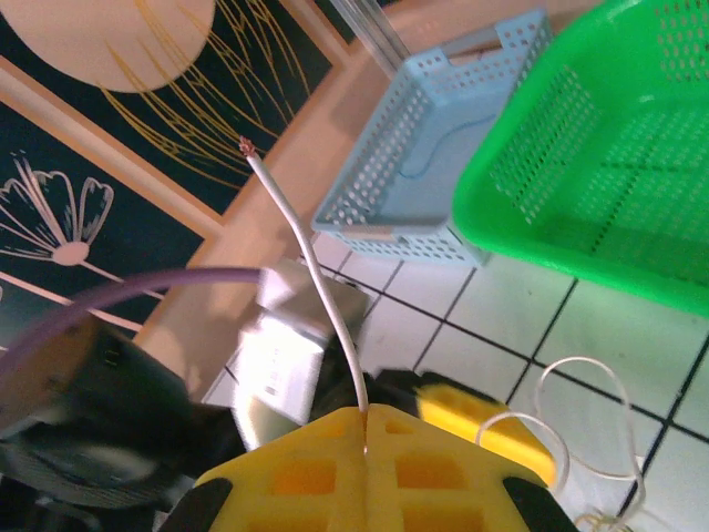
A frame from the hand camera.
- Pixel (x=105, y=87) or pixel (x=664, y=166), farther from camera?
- Pixel (x=105, y=87), it's more distant.
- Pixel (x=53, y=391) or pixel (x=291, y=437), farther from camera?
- Pixel (x=53, y=391), it's more distant.
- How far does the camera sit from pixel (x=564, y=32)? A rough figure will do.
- Estimated at 39 centimeters.
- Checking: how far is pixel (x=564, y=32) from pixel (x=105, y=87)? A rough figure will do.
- Straight line: 53 centimeters.
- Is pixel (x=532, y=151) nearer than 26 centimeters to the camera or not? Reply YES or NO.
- NO
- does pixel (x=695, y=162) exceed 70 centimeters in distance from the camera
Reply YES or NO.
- NO
